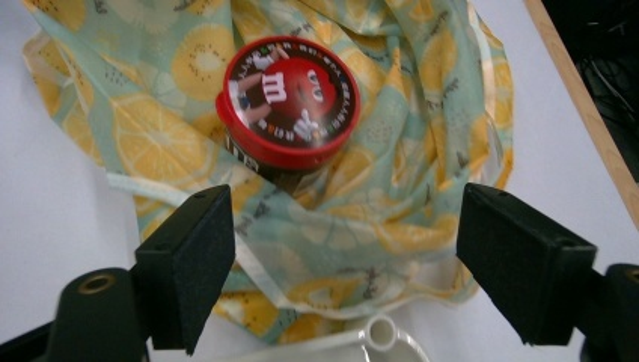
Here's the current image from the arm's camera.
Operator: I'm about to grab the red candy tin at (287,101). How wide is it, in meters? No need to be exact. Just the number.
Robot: 0.06
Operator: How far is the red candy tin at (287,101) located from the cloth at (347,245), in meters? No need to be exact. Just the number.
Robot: 0.07
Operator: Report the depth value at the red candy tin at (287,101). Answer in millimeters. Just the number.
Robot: 145
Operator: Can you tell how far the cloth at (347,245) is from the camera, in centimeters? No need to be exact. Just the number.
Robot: 15
